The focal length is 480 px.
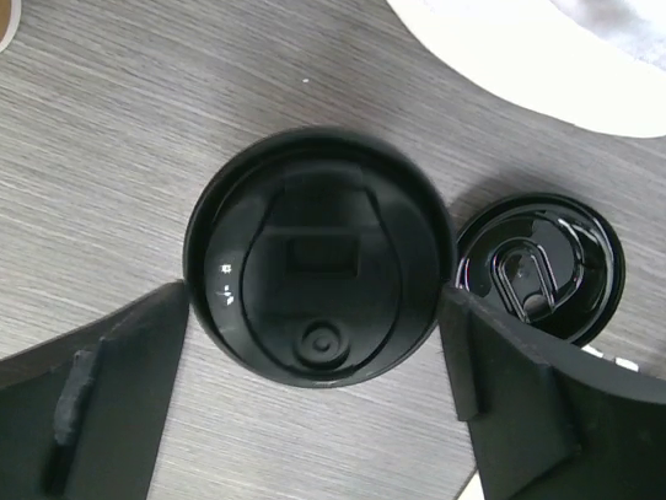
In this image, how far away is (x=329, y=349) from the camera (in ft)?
0.47

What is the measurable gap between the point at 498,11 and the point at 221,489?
30.2 centimetres

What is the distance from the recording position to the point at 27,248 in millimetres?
242

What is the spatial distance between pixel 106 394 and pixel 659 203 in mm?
273

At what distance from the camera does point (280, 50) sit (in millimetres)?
218

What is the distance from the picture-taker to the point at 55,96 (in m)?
0.22

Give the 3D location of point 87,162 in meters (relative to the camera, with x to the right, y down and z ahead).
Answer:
(-0.119, -0.042, 0.230)

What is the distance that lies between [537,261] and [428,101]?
99mm

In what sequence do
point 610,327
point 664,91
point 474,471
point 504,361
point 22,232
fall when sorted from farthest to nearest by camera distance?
point 474,471 > point 610,327 > point 22,232 > point 664,91 > point 504,361

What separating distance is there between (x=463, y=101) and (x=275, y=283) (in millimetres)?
146

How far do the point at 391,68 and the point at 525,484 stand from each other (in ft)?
0.60

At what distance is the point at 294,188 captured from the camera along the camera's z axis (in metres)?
0.13

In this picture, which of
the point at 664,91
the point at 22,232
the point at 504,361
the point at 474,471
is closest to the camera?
the point at 504,361

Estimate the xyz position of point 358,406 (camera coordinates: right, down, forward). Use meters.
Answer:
(0.015, 0.092, 0.284)

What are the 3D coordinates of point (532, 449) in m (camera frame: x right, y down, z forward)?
(0.037, 0.037, 0.090)

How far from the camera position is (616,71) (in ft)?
0.68

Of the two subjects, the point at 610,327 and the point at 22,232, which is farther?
the point at 610,327

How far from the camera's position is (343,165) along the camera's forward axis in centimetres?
13.4

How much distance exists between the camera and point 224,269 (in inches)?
5.43

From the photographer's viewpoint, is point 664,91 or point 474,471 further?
point 474,471

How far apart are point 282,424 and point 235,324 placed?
0.17m

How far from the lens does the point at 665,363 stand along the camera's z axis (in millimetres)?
287

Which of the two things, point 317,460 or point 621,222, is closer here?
point 621,222
